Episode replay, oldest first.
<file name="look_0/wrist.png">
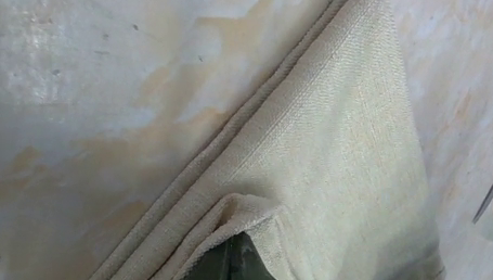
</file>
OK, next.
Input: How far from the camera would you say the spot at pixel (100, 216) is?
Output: approximately 12.6cm
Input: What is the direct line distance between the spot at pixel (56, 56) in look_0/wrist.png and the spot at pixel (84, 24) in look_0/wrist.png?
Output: approximately 1.0cm
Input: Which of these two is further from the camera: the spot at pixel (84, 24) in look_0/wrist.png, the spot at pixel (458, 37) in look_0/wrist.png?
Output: the spot at pixel (458, 37) in look_0/wrist.png
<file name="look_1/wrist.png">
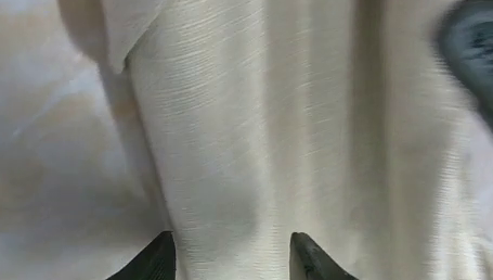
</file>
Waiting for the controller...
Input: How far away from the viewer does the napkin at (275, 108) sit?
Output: approximately 16.1cm
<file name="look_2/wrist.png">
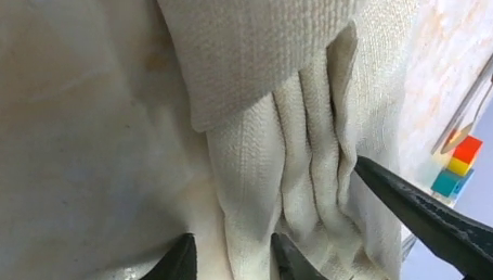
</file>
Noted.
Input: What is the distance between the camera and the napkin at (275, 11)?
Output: approximately 8.2cm
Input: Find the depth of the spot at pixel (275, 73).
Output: approximately 9.2cm
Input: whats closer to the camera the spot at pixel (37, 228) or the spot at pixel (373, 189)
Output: the spot at pixel (37, 228)
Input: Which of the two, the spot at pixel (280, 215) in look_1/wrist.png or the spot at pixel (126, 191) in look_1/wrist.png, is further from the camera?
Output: the spot at pixel (280, 215) in look_1/wrist.png
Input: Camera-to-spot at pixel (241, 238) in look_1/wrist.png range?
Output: approximately 16.1cm
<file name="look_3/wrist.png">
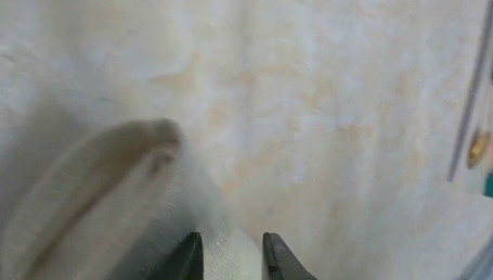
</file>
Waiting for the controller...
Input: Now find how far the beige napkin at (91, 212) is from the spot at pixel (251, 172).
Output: approximately 9.2cm
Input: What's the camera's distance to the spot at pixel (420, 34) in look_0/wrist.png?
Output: approximately 22.3cm
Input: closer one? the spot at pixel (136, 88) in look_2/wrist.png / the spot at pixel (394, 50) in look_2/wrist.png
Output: the spot at pixel (136, 88) in look_2/wrist.png
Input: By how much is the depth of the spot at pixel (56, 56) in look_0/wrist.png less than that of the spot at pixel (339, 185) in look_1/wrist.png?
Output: 10.2cm
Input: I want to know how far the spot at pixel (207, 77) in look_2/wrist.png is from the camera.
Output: approximately 9.5cm
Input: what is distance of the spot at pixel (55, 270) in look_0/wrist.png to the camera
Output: approximately 12.1cm
